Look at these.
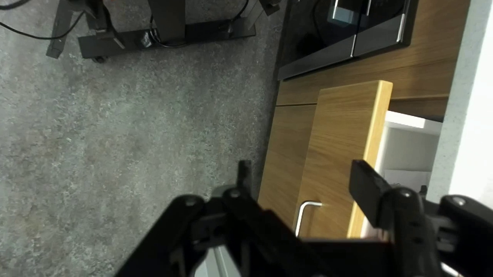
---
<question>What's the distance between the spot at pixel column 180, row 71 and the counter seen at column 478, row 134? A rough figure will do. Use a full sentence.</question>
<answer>As the crow flies, the spot at pixel column 180, row 71 to the counter seen at column 478, row 134 is 94 centimeters.</answer>
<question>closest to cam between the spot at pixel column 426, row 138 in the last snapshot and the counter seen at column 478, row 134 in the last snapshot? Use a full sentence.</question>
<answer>Of the spot at pixel column 426, row 138 in the last snapshot and the counter seen at column 478, row 134 in the last snapshot, the shallower in depth is the counter seen at column 478, row 134 in the last snapshot.</answer>
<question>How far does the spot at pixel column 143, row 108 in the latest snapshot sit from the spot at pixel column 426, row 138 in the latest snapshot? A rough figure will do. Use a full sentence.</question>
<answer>distance from the spot at pixel column 426, row 138 in the latest snapshot to the spot at pixel column 143, row 108 in the latest snapshot is roughly 91 centimeters</answer>
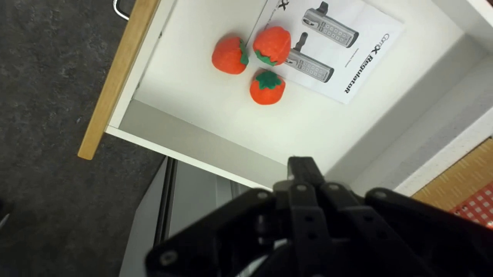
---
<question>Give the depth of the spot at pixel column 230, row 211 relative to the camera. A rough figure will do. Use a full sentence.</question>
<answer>From where the picture was taken, the spot at pixel column 230, row 211 is about 11 centimeters away.</answer>
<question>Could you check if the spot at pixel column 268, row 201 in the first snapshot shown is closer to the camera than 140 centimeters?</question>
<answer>Yes</answer>
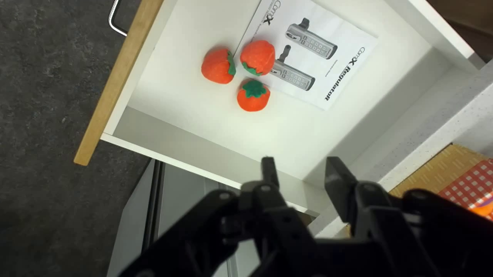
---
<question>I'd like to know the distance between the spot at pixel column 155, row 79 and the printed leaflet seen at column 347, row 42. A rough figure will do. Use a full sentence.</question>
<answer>A straight line from the spot at pixel column 155, row 79 to the printed leaflet seen at column 347, row 42 would be 32 centimeters long.</answer>
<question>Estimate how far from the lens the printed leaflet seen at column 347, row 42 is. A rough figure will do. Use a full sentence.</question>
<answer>Along the camera's viewing axis, the printed leaflet seen at column 347, row 42 is 47 centimeters out.</answer>
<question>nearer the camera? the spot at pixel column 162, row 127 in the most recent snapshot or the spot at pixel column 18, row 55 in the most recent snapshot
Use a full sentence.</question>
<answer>Weighing the spot at pixel column 162, row 127 in the most recent snapshot against the spot at pixel column 18, row 55 in the most recent snapshot for camera distance, the nearer is the spot at pixel column 162, row 127 in the most recent snapshot.</answer>
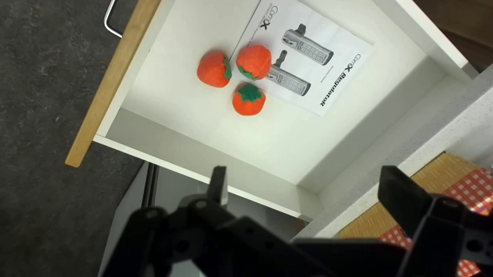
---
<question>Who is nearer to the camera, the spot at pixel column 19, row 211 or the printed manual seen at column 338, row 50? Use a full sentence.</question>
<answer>Looking at the spot at pixel column 19, row 211 and the printed manual seen at column 338, row 50, the camera sits closer to the printed manual seen at column 338, row 50.</answer>
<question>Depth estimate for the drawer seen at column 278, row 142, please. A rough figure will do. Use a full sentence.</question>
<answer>The distance between the lens and the drawer seen at column 278, row 142 is 57 centimeters.</answer>
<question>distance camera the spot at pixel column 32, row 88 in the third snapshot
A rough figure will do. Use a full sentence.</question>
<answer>From where the picture was taken, the spot at pixel column 32, row 88 in the third snapshot is about 116 centimeters away.</answer>
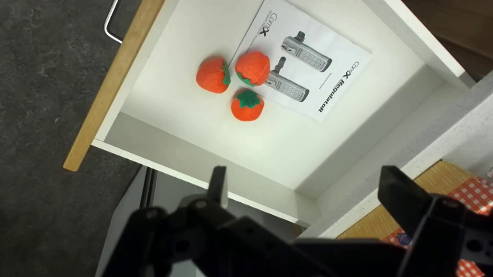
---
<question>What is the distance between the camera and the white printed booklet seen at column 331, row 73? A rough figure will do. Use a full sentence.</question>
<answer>The depth of the white printed booklet seen at column 331, row 73 is 49 centimeters.</answer>
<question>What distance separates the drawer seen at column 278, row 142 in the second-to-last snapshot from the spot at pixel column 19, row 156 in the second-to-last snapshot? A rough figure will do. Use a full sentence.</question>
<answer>The estimated distance from the spot at pixel column 19, row 156 in the second-to-last snapshot to the drawer seen at column 278, row 142 in the second-to-last snapshot is 136 centimeters.</answer>
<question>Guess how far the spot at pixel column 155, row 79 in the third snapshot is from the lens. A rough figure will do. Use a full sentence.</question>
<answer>The camera is separated from the spot at pixel column 155, row 79 in the third snapshot by 47 centimeters.</answer>
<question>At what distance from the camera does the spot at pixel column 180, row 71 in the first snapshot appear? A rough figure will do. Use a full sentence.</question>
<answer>From the lens, the spot at pixel column 180, row 71 in the first snapshot is about 107 centimeters away.</answer>
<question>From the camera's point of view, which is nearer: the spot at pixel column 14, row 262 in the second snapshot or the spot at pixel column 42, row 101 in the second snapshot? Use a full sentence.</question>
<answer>Depth-wise, of the spot at pixel column 14, row 262 in the second snapshot and the spot at pixel column 42, row 101 in the second snapshot, the nearer is the spot at pixel column 42, row 101 in the second snapshot.</answer>
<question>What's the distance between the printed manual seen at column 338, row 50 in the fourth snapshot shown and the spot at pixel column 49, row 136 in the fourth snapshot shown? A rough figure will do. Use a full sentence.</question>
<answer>The estimated distance from the spot at pixel column 49, row 136 in the fourth snapshot shown to the printed manual seen at column 338, row 50 in the fourth snapshot shown is 134 centimeters.</answer>
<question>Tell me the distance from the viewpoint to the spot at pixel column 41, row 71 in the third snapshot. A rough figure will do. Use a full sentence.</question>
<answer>The z-distance from the camera to the spot at pixel column 41, row 71 in the third snapshot is 113 centimeters.</answer>
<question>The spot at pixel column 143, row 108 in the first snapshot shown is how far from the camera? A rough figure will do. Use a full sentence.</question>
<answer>The camera's distance to the spot at pixel column 143, row 108 in the first snapshot shown comes out to 106 centimeters.</answer>
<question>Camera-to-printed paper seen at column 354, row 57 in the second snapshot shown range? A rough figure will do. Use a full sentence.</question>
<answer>The distance between the lens and the printed paper seen at column 354, row 57 in the second snapshot shown is 45 centimeters.</answer>
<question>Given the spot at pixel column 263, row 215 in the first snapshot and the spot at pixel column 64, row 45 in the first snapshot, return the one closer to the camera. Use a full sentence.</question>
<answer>For the spot at pixel column 263, row 215 in the first snapshot versus the spot at pixel column 64, row 45 in the first snapshot, closer to the camera is the spot at pixel column 263, row 215 in the first snapshot.</answer>
